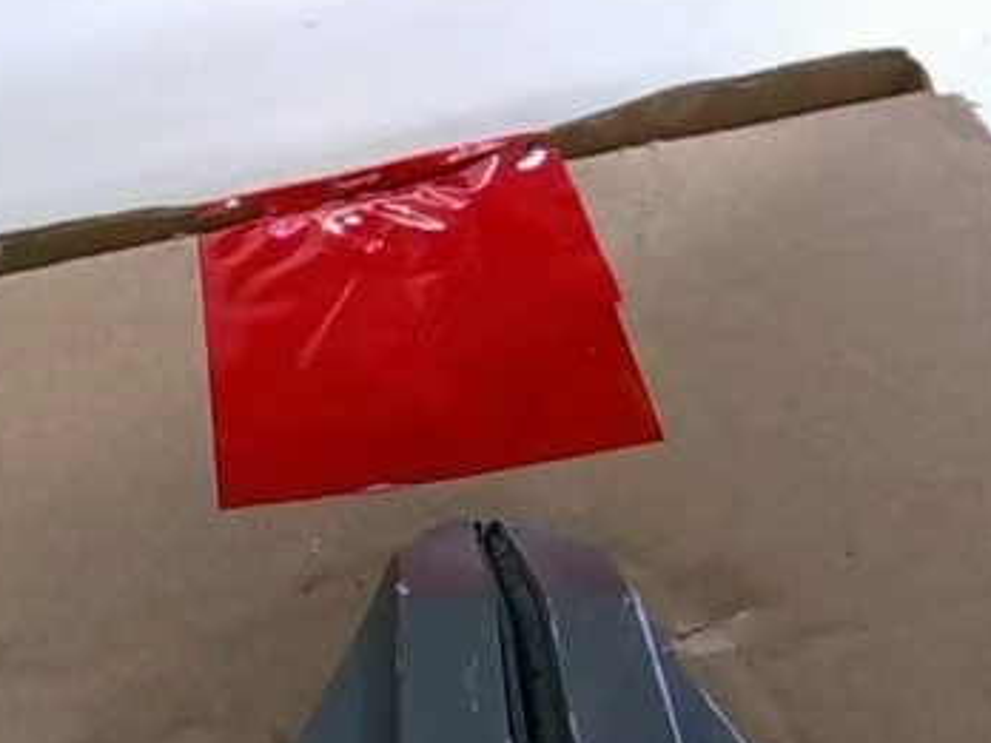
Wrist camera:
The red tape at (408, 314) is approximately 44 mm in width.
